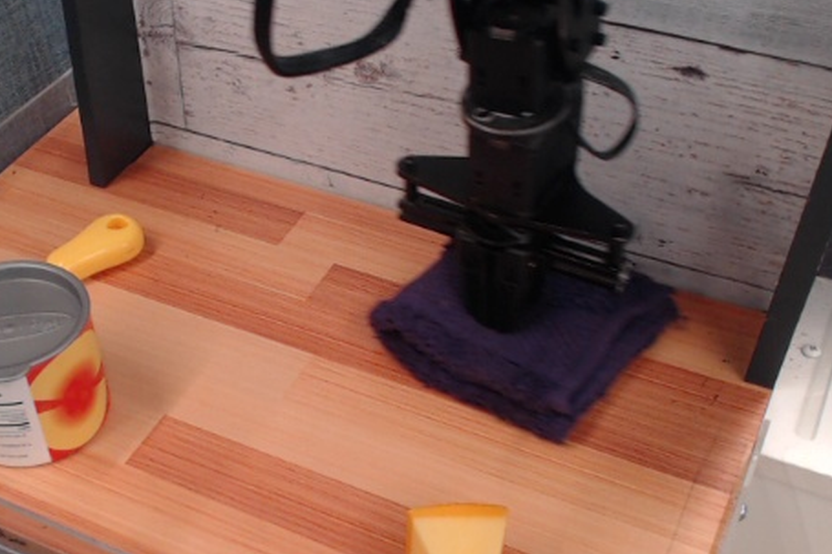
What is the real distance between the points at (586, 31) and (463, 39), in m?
0.044
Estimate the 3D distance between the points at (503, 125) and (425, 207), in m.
0.079
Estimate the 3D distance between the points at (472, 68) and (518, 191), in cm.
5.2
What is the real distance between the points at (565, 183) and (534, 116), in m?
0.053
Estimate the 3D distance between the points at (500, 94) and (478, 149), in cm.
2.8
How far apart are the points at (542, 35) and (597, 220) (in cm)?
8.2
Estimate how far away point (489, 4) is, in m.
0.401
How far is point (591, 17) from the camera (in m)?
0.398
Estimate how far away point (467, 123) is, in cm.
41.5
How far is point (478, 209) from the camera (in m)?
0.448
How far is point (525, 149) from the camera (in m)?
0.415
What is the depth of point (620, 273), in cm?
44.1
